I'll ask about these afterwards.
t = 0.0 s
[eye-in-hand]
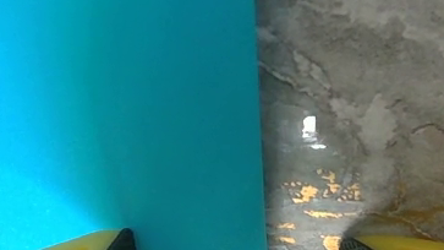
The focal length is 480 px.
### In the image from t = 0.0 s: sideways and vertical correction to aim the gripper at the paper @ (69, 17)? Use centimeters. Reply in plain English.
3.2 cm left and 4.3 cm up should do it.

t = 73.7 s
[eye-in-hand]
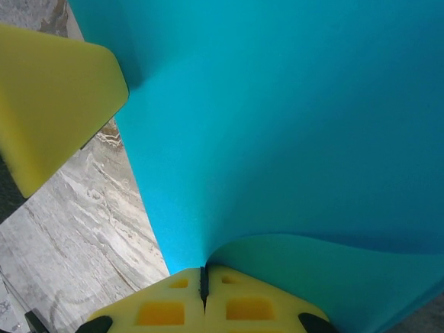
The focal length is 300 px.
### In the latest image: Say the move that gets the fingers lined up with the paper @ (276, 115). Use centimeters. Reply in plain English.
1.4 cm right and 5.6 cm up, roughly.

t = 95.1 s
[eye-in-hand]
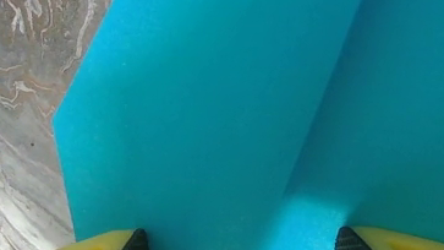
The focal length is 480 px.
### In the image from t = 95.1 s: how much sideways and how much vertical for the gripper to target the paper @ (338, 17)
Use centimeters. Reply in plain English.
1.5 cm right and 4.5 cm up should do it.

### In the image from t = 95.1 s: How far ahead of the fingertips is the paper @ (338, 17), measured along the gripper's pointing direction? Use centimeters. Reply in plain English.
0.5 cm or so.

